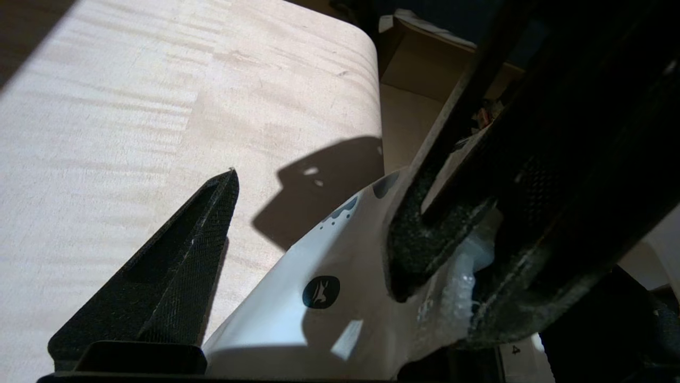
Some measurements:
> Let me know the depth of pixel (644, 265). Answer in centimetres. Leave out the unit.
28.1
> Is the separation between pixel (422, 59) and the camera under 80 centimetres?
no
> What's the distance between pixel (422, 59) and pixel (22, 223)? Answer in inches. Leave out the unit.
54.4
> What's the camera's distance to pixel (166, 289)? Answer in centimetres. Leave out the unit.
6.9
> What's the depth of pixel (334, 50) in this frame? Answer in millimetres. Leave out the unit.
271
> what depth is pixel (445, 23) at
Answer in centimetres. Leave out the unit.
119.7
